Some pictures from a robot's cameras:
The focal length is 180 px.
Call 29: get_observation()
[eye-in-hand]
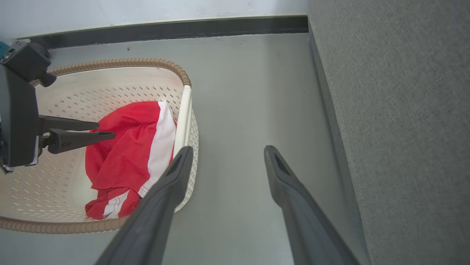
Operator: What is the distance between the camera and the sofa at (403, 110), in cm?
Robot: 12.6
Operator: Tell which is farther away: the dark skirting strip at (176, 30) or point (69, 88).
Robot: dark skirting strip at (176, 30)
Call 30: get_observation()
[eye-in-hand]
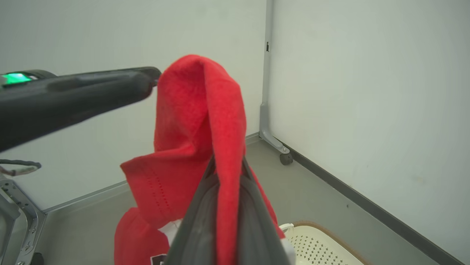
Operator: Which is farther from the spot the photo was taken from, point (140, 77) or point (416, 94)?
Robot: point (416, 94)
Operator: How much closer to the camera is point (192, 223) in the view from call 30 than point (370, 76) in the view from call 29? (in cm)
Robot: 9.8
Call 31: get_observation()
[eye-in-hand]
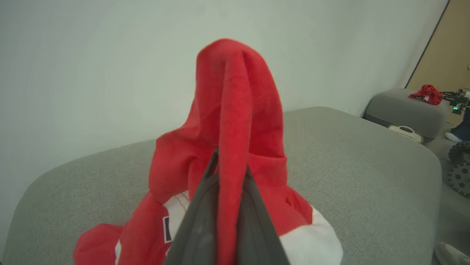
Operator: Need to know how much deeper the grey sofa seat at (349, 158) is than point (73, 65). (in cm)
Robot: 7.9
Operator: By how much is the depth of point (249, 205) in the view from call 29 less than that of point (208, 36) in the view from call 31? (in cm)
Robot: 9.7
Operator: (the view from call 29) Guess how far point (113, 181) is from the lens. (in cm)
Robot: 30.6
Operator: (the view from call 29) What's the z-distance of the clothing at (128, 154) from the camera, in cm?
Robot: 31.0
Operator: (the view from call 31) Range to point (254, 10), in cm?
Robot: 44.1
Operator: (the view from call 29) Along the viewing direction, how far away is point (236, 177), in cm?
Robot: 34.1
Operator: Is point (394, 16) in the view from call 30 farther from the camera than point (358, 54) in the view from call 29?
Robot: yes
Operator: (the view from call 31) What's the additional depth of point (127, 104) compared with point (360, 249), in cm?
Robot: 18.2
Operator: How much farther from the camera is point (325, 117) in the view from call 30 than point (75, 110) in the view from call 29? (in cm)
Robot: 32.0
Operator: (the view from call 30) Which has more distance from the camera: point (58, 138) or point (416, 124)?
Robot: point (58, 138)
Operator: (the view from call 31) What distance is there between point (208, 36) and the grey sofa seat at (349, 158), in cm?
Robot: 42.4
